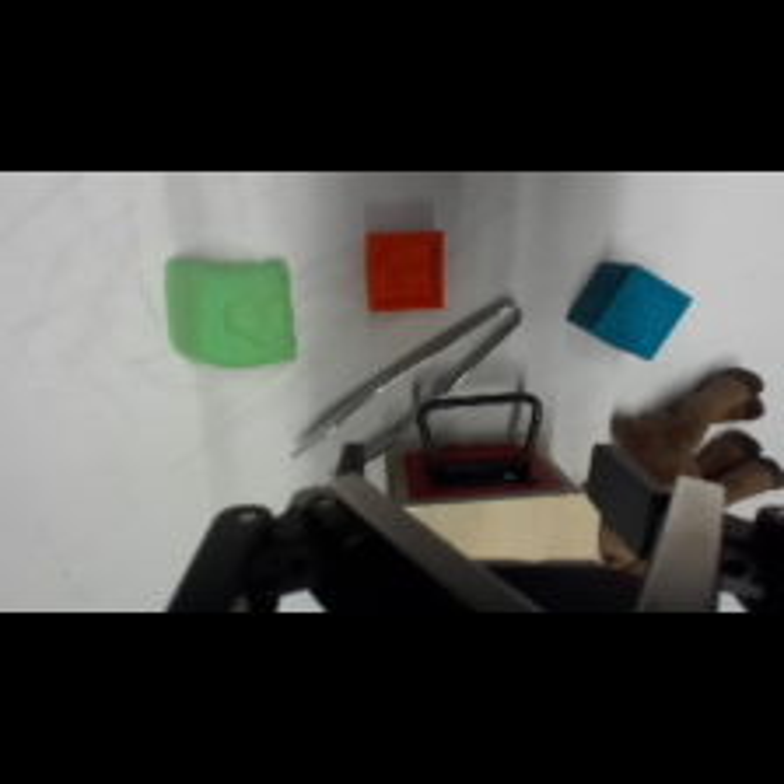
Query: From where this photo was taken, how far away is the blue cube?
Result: approximately 338 mm
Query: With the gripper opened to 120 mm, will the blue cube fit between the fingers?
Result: yes
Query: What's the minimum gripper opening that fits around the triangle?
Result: approximately 93 mm
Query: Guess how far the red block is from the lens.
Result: approximately 309 mm
